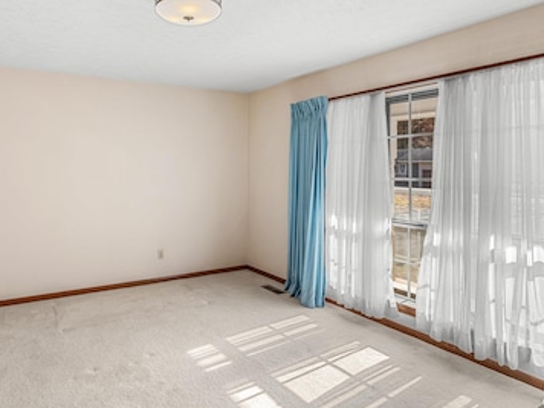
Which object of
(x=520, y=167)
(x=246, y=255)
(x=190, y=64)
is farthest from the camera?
(x=246, y=255)

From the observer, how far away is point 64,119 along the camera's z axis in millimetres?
4037

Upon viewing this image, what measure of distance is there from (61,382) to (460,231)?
9.94 feet

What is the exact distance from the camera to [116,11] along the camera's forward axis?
241 centimetres

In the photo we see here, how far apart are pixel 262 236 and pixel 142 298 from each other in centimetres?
179

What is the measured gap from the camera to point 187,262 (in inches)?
202

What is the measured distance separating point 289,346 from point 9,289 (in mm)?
2918

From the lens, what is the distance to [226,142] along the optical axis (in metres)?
5.31

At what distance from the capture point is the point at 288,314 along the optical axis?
405cm

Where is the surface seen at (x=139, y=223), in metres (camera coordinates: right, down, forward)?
(-1.64, 0.23, 4.71)

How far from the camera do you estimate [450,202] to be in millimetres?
3222

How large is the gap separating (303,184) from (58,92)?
2880 millimetres

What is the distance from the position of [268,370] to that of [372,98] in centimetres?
251

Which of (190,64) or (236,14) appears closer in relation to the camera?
(236,14)

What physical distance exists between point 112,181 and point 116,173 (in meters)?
0.10

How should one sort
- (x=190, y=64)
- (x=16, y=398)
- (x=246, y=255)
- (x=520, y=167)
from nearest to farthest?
(x=16, y=398)
(x=520, y=167)
(x=190, y=64)
(x=246, y=255)

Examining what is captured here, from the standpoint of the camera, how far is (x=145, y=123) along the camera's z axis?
4.61 meters

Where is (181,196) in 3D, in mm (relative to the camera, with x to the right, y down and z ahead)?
(-1200, -112, 4997)

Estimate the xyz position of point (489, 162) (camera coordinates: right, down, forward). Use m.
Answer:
(1.51, -0.31, 2.99)

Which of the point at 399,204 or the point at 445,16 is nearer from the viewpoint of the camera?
the point at 445,16

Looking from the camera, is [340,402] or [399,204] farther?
[399,204]

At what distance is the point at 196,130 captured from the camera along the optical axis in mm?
5020

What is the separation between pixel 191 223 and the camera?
5138mm
